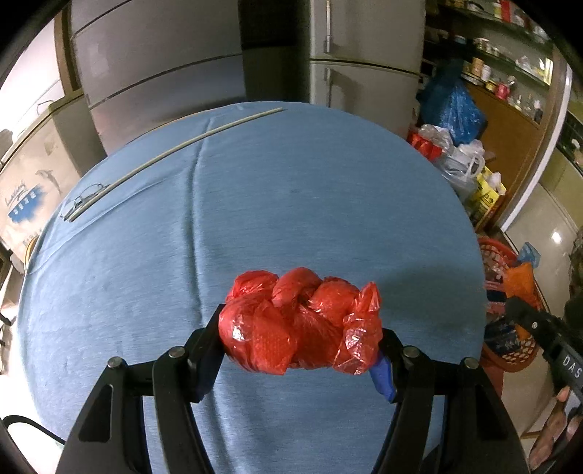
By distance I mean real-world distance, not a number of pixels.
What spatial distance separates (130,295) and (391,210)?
32.3cm

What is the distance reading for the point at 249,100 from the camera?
24.97 inches

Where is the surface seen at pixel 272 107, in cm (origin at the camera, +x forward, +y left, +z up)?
(51.7, 5.1, 38.0)

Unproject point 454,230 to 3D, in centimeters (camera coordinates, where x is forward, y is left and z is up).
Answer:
(23.8, -21.4, 2.4)

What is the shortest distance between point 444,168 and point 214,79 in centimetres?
100.9

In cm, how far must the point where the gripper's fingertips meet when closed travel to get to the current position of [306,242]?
11.2

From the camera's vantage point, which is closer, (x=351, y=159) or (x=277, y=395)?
(x=277, y=395)

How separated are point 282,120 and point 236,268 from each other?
0.390 m

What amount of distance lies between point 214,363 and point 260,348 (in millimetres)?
23

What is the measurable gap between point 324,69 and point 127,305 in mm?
857

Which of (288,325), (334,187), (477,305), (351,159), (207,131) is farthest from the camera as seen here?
(207,131)

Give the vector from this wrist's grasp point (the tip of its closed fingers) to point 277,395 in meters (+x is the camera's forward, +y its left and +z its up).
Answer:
(0.014, 0.010, -0.075)

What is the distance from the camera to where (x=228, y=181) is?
30.4 cm

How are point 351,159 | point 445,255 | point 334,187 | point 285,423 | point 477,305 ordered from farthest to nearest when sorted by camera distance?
point 351,159 → point 334,187 → point 445,255 → point 477,305 → point 285,423

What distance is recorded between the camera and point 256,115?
46.6cm

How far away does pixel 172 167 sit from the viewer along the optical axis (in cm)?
34.8

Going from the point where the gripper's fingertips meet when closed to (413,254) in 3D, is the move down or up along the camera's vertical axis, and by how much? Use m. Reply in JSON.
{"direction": "up", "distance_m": 0.030}

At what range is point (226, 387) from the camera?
0.484 ft

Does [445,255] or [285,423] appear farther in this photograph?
[445,255]

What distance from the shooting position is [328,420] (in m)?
0.131

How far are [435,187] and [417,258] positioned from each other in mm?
161

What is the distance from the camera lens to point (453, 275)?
0.199 metres

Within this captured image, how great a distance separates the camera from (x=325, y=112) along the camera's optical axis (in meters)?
0.482

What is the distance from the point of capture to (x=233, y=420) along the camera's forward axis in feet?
0.430

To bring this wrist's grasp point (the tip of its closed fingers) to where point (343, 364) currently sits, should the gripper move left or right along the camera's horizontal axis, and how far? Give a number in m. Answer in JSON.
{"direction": "right", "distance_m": 0.021}

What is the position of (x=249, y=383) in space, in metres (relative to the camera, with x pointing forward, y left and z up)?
(0.151, 0.032, -0.103)

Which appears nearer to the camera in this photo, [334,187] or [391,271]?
[391,271]
